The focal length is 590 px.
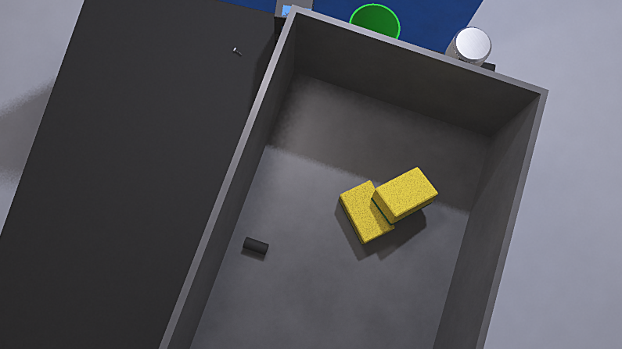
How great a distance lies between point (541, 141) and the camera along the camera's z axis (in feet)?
5.837

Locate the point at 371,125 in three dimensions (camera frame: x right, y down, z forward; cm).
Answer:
(10.9, -8.9, 107.0)

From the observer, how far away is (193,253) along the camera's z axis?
3.295 feet

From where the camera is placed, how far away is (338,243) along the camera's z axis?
3.333 ft

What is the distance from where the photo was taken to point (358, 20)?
3.456 ft

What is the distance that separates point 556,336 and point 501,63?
0.829 meters

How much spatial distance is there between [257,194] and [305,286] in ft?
0.586

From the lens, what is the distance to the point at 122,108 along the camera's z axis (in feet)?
3.473

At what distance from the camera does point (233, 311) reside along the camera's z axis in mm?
981

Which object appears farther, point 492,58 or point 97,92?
point 492,58

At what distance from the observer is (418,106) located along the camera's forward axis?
105.1 centimetres

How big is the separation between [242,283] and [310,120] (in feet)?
1.022

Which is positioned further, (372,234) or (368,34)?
(372,234)

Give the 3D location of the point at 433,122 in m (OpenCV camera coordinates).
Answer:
(0.223, -0.096, 1.077)

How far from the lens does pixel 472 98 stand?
953 mm

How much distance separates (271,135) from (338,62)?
0.179m

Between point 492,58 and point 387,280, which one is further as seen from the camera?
point 492,58
